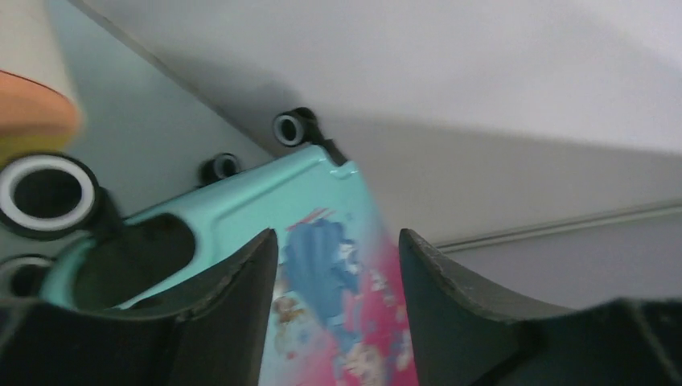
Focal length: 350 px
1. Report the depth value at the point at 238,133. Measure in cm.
64.6 cm
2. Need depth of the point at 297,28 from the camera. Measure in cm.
49.1 cm
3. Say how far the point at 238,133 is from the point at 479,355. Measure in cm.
64.1 cm
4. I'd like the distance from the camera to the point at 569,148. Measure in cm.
66.6 cm
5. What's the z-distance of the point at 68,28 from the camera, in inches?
17.7 in
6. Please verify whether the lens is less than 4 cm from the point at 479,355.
no
